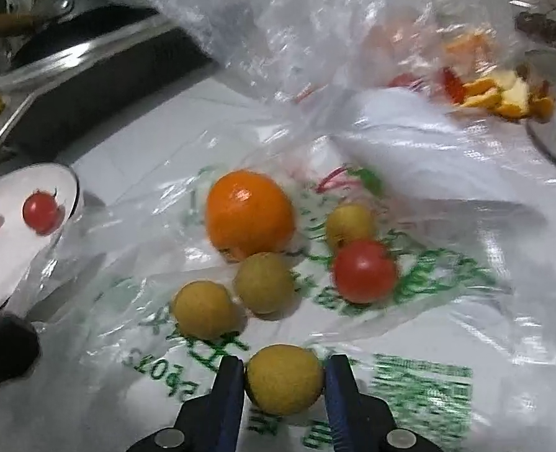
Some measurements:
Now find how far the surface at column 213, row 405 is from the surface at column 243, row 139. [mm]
133mm.
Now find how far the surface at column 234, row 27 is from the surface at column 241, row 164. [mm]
217mm.
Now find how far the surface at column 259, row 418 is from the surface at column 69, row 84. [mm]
316mm.
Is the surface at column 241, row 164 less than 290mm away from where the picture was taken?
Yes.
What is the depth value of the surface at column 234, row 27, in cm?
32.9cm.
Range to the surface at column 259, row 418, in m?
0.130m.
